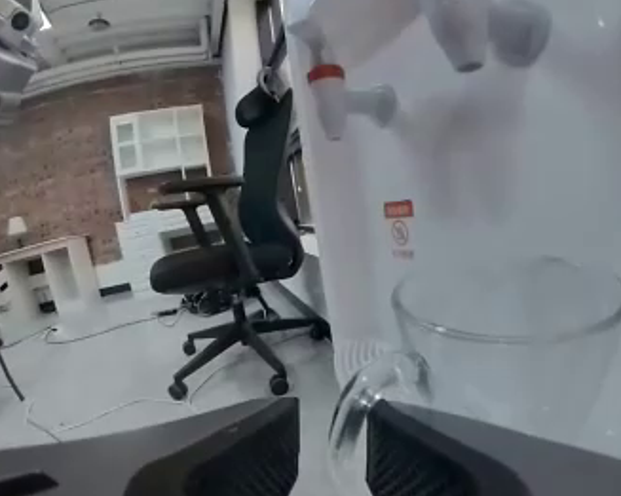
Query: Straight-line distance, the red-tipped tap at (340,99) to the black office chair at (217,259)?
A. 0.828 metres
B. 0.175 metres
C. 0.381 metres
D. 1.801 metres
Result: A
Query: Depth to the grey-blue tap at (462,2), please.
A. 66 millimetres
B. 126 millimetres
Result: A
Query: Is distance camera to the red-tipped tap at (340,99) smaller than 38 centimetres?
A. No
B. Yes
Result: B
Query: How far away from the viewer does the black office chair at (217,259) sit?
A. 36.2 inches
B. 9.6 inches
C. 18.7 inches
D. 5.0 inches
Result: A
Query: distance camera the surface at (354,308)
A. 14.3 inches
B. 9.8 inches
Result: B
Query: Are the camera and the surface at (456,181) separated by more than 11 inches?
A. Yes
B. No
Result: B
